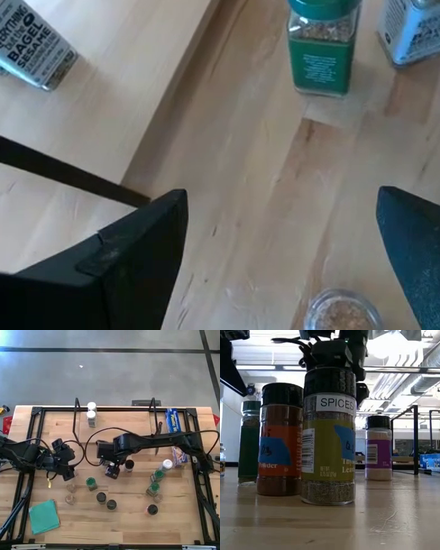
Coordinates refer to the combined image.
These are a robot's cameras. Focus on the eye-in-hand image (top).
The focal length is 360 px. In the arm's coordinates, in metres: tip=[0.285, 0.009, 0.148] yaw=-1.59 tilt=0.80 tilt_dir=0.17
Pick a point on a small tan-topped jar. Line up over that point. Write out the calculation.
Small tan-topped jar: at (344, 320)
Where the gripper would land: (304, 263)
Gap right in the picture ≈ 0.020 m
Gap up in the picture ≈ -0.035 m
Picture right, in the arm's axes = (cos(yaw), sin(yaw)) = (cos(-1.59), sin(-1.59)) = (-0.019, -1.000)
Picture up, in the arm's axes = (-sin(yaw), cos(yaw)) = (1.000, -0.019)
Move = gap right * picture right + gap up * picture up = 0.020 * (-0.019, -1.000) + (-0.035) * (1.000, -0.019) = (-0.035, -0.019) m
Goal = tip + move = (0.285, 0.009) + (-0.035, -0.019) = (0.250, -0.010) m
Distance to move = sqrt((-0.035)^2 + (-0.019)^2) = 0.040 m
Lined up before the move (within 0.02 m)? 0.040 >= 0.02, so no
